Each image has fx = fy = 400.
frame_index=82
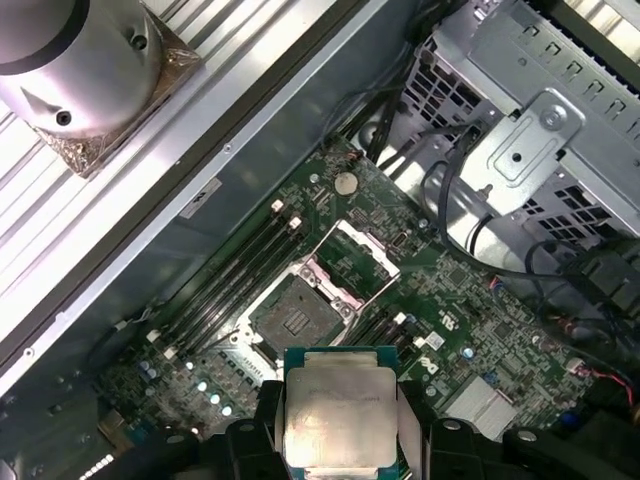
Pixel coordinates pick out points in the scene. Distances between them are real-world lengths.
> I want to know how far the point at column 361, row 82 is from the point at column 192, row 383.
roughly 0.282 m
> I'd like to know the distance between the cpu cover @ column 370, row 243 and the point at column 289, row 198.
roughly 0.079 m
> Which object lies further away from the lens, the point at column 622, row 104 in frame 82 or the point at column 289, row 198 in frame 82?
the point at column 289, row 198 in frame 82
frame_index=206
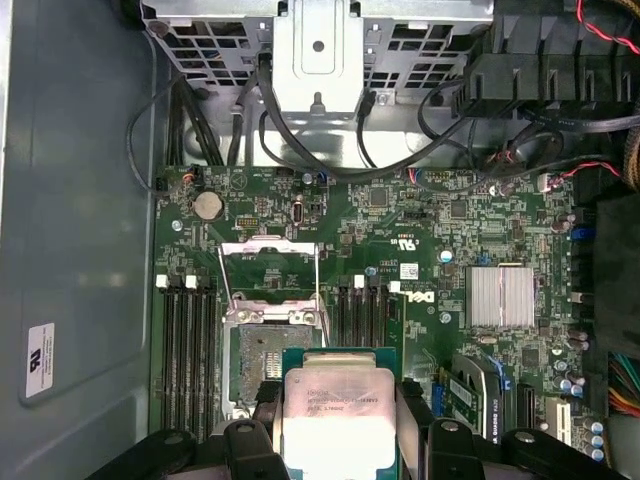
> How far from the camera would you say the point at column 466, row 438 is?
roughly 0.103 m
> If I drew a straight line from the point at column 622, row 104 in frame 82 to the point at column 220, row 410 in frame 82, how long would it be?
roughly 0.372 m
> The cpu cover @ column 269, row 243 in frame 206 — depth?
roughly 0.241 m
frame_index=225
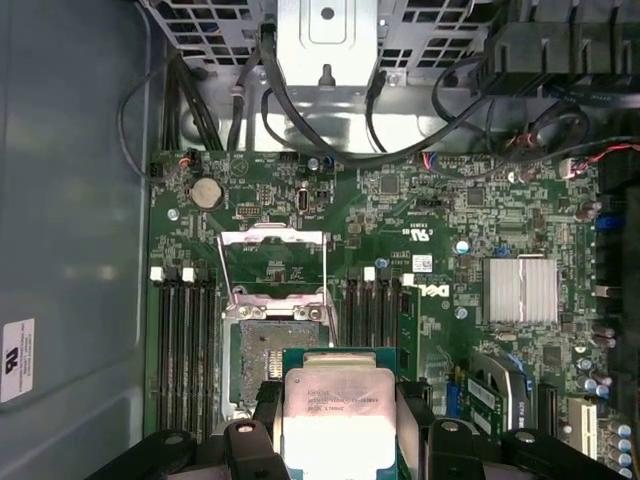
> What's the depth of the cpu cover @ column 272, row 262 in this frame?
roughly 0.266 m
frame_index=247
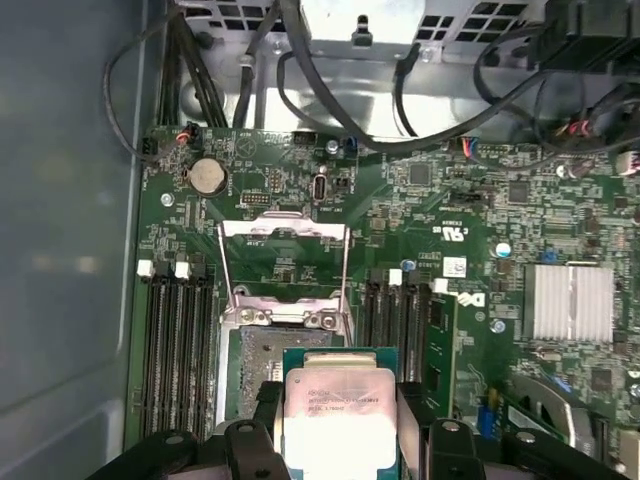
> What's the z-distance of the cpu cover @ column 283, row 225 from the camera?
roughly 0.227 m
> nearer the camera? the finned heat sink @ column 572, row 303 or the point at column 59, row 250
the point at column 59, row 250
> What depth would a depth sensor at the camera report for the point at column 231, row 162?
roughly 0.232 m
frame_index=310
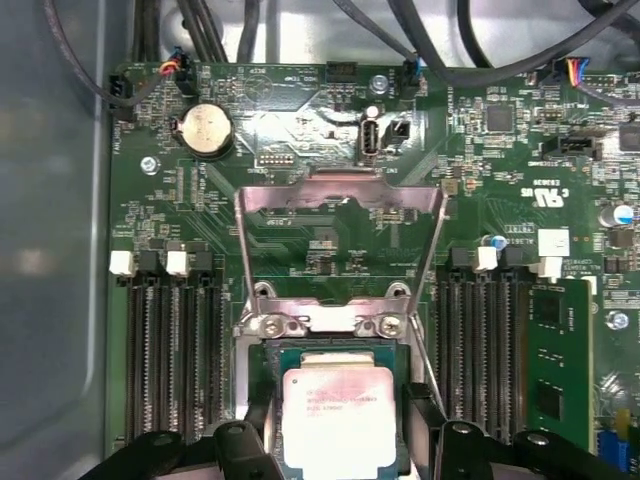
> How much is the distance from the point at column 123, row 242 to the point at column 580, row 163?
roughly 0.194 m
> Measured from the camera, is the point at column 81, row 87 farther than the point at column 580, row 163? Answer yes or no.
no
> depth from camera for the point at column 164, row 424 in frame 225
roughly 0.260 m
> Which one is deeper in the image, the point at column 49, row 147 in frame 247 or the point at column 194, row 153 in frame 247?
the point at column 194, row 153 in frame 247
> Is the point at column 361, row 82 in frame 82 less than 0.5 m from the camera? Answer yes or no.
yes
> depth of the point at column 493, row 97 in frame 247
roughly 0.220 m
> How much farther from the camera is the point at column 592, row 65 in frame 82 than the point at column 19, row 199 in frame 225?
0.111 m
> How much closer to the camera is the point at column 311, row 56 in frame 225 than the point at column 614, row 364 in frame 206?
0.068 m
